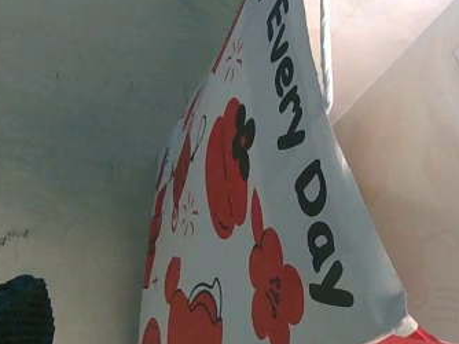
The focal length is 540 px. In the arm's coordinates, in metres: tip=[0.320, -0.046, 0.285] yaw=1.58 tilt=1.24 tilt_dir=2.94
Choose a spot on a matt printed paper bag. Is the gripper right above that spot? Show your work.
Matt printed paper bag: pixel (425, 156)
Where the gripper would land: below the image
Offset right in the image ≈ 0.138 m
Offset up in the image ≈ 0.140 m
Image right, in the arm's axes = (cos(yaw), sin(yaw)) = (cos(1.58), sin(1.58)) = (-0.009, 1.000)
Image up, in the arm's axes = (-sin(yaw), cos(yaw)) = (-1.000, -0.009)
Move = offset right × image right + offset up × image up = 0.138 × (-0.009, 1.000) + 0.140 × (-1.000, -0.009) = (-0.141, 0.137) m
Goal = tip + move = (0.320, -0.046) + (-0.141, 0.137) = (0.179, 0.091) m
Distance to move = √((-0.141)² + 0.137²) = 0.197 m
Lined up (within 0.02 m)? 0.197 ≥ 0.02, so no
